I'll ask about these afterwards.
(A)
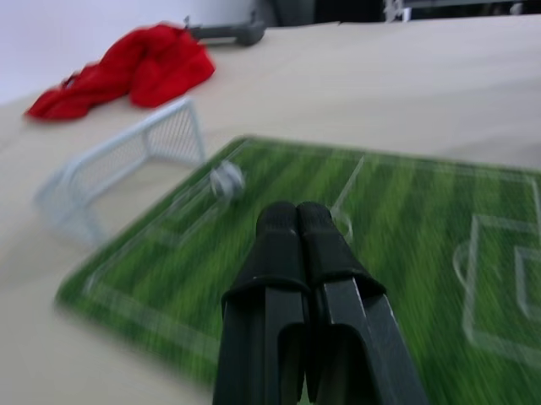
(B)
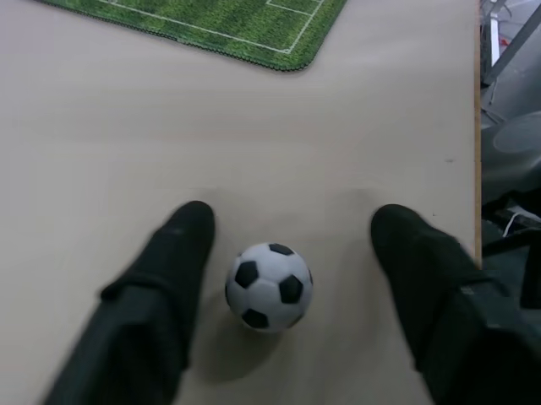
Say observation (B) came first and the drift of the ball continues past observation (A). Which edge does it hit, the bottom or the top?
the top
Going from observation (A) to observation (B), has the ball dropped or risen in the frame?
dropped
